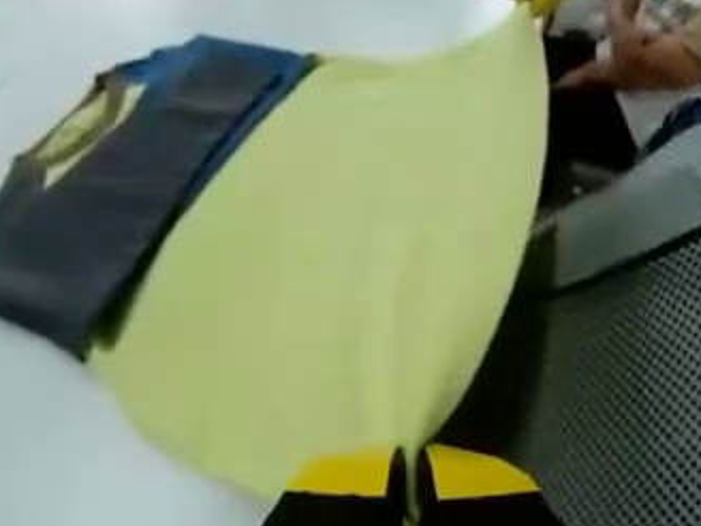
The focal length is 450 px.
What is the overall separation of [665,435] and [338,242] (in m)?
0.191

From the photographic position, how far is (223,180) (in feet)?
1.006

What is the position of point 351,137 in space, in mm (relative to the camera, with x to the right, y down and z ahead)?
(0, -90, 319)

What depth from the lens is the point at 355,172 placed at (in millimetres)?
295

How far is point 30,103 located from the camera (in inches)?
14.45

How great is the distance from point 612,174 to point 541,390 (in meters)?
0.871

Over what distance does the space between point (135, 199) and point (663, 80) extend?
93.3cm

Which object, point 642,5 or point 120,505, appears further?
point 642,5

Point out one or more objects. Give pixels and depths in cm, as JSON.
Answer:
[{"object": "perforated grey chair", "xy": [689, 373], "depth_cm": 12.5}, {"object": "large yellow cloth", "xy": [347, 266], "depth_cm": 24.4}, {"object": "folded dark grey garment", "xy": [122, 202], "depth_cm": 29.1}]

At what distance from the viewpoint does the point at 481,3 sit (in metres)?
0.532

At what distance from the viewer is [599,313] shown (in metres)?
0.181

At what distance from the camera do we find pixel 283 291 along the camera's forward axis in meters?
0.245

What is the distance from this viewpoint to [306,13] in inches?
18.51

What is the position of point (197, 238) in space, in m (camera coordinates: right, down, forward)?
(-0.097, -0.015, 0.276)

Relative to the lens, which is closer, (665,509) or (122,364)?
(665,509)

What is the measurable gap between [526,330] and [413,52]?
12.79 inches

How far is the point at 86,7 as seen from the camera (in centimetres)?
49.8
